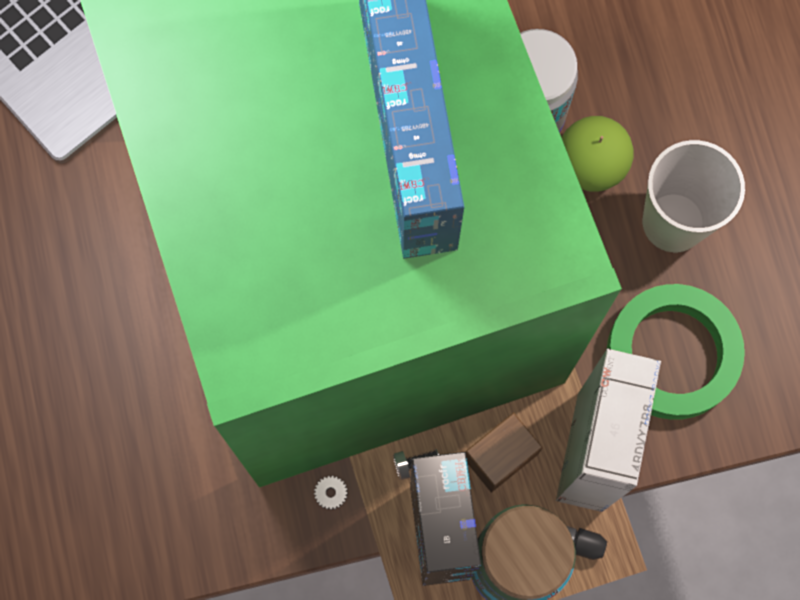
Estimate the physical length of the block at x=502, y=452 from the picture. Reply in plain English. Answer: About 54 mm, I think.
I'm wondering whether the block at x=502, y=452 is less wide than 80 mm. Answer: yes
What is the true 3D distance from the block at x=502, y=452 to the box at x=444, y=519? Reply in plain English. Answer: Somewhere around 149 mm.
